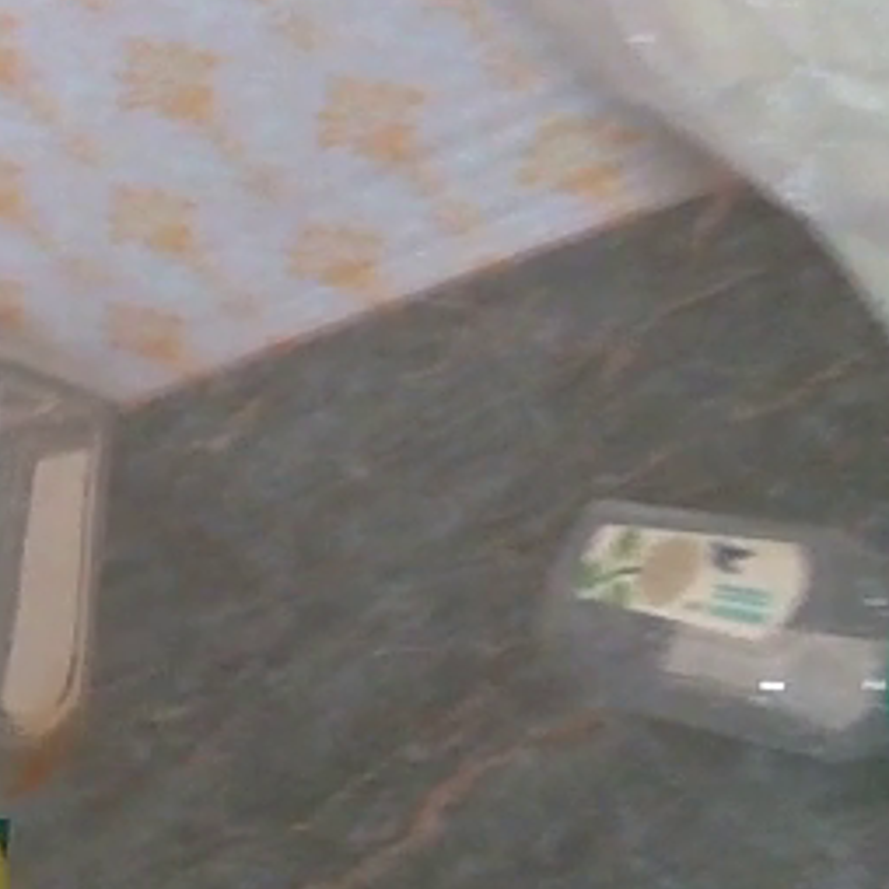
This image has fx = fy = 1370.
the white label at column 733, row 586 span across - 3 cm
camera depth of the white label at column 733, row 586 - 39 cm
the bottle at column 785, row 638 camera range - 38 cm
